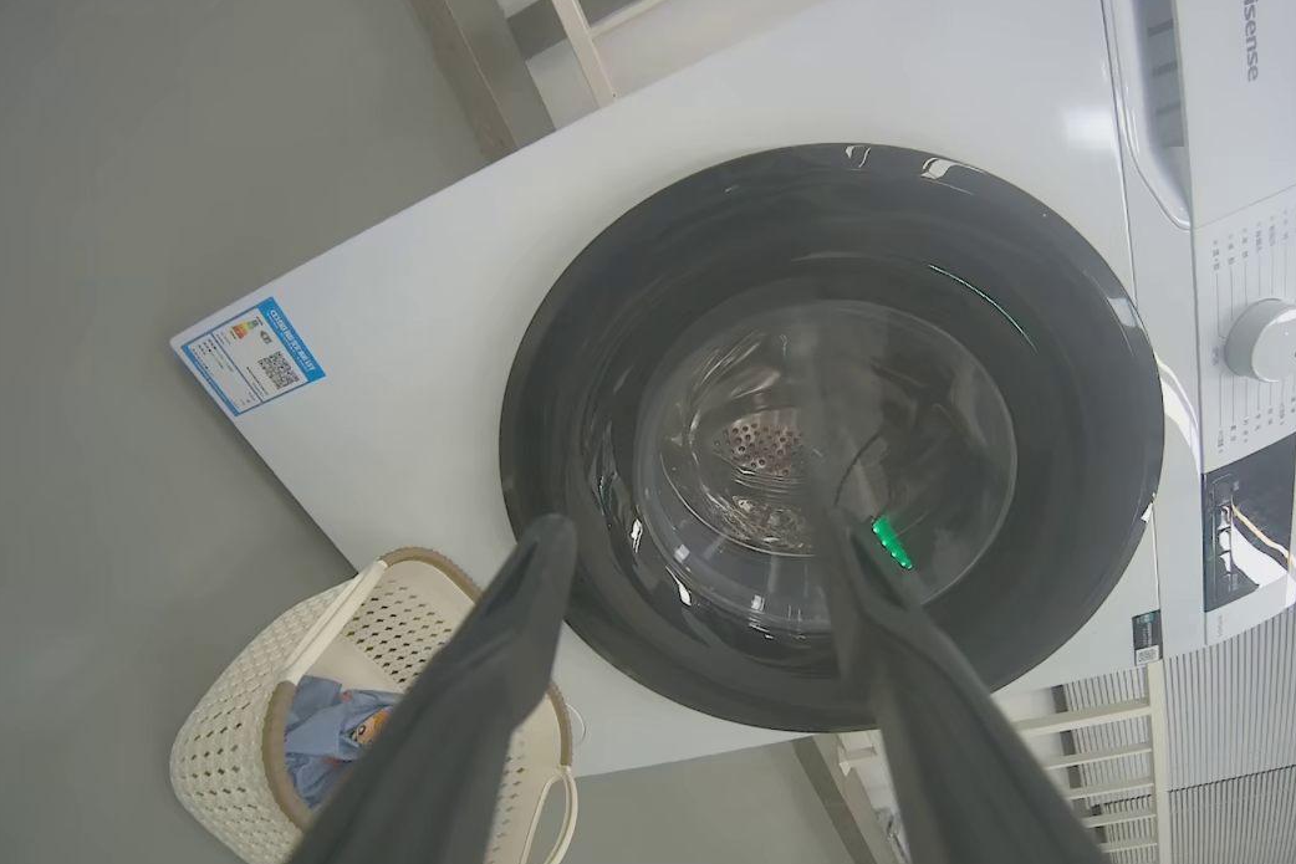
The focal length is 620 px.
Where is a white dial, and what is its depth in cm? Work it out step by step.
Pixel: (1270, 340)
Edges: (1258, 381), (1279, 300)
Size in pixels = sqrt((1279 - 1258)^2 + (381 - 300)^2) = 84 px
Real size ≈ 5.5 cm
Distance from the camera = focal length * real size / size in pixels = 620 * 5.5 / 84 = 40.6 cm
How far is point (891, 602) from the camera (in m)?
0.09
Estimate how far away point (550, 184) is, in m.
0.38
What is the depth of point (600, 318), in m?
0.39
